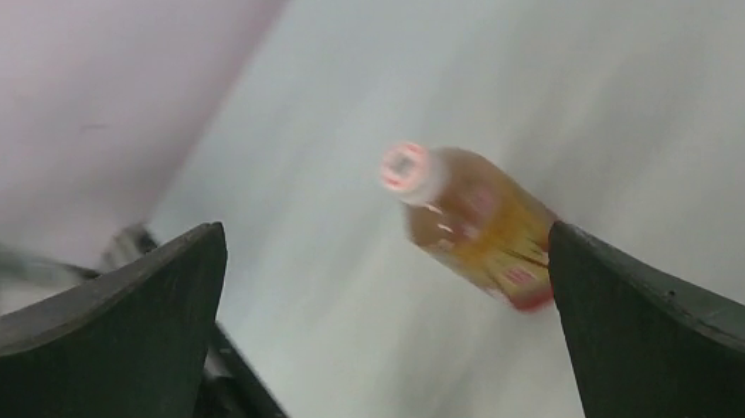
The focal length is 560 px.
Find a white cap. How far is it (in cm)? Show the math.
Position in the image: (414, 173)
Endpoints: (384, 154), (441, 192)
Size in the image = sqrt((441 - 384)**2 + (192 - 154)**2) = 69 px
Physical size ~ 3.7 cm
Distance from the camera = focal length * physical size / size in the image = 560 * 3.7 / 69 = 30.0 cm
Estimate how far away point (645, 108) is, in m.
0.419
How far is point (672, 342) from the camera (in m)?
0.084
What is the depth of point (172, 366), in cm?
11.2
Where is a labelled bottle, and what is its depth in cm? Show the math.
Position in the image: (473, 217)
Endpoints: (444, 262), (504, 173)
Size in the image = sqrt((504 - 444)**2 + (262 - 173)**2) = 107 px
Physical size ~ 6.2 cm
Distance from the camera = focal length * physical size / size in the image = 560 * 6.2 / 107 = 32.4 cm
